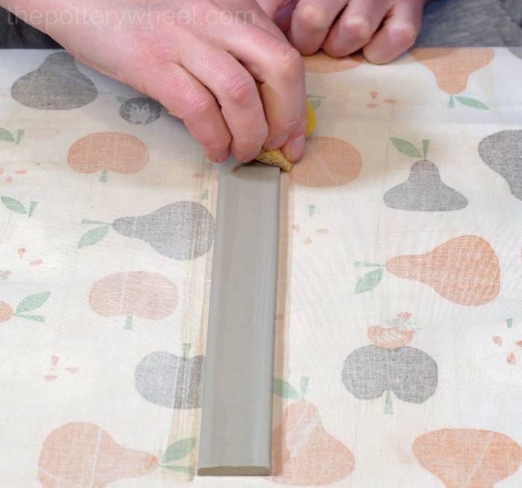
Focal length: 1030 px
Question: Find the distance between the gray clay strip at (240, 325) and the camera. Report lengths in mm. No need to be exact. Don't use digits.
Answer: Five hundred three millimetres

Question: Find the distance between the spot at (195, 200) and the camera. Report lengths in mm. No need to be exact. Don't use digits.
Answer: Five hundred fifty-six millimetres

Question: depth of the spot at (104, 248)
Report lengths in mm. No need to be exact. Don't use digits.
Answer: Five hundred thirty-two millimetres

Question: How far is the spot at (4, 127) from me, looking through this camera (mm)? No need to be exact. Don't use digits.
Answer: Five hundred eighty-nine millimetres

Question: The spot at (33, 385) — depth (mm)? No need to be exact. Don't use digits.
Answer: Four hundred eighty-six millimetres

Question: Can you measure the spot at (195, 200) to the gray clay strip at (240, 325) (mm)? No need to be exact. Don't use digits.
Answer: Eighty-six millimetres

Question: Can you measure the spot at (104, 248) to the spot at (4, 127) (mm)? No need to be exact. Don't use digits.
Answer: One hundred eleven millimetres

